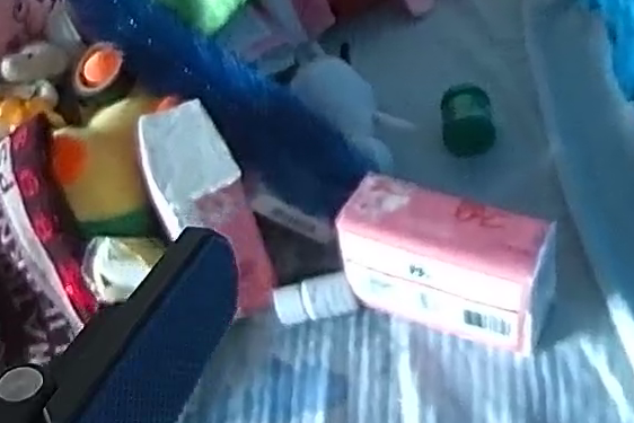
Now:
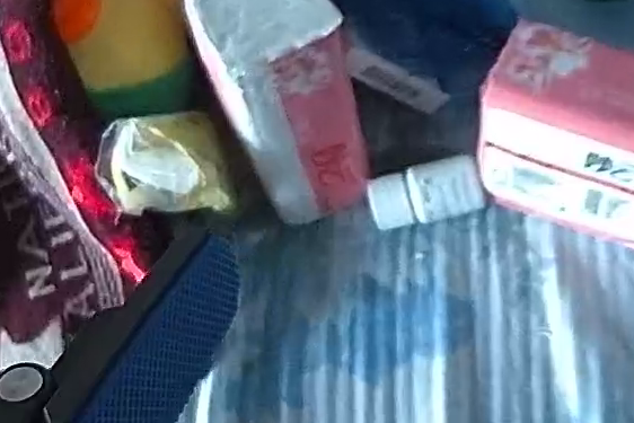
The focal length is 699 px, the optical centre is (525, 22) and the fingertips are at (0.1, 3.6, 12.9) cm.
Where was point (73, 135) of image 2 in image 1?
[67, 247]
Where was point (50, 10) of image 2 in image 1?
[50, 161]
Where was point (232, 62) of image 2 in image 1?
[170, 200]
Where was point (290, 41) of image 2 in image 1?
[207, 187]
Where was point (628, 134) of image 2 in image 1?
[434, 250]
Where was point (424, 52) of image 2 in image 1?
[319, 199]
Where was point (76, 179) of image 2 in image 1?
[68, 279]
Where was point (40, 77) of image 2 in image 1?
[43, 207]
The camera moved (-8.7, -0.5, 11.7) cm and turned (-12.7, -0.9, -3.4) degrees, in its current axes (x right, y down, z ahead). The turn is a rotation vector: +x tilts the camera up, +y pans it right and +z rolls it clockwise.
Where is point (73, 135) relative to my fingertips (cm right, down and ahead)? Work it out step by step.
In image 1: (67, 247)
Lens distortion: too large to triangulate
Depth ≈ 26.1 cm
Right of the camera ≈ -20.1 cm
Down from the camera ≈ 5.0 cm
Offset = (right, down, depth) - fingertips = (-20.1, 5.0, 26.1) - (0.1, 3.6, 12.9) = (-20.2, 1.4, 13.2) cm
Between the fingers? no
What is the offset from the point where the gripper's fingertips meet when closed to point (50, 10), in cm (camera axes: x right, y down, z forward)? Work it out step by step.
In image 1: (50, 161)
Lens distortion: too large to triangulate
Depth ≈ 27.1 cm
Right of the camera ≈ -22.2 cm
Down from the camera ≈ -0.6 cm
Offset = (right, down, depth) - fingertips = (-22.2, -0.6, 27.1) - (0.1, 3.6, 12.9) = (-22.3, -4.2, 14.2) cm
Between the fingers? no
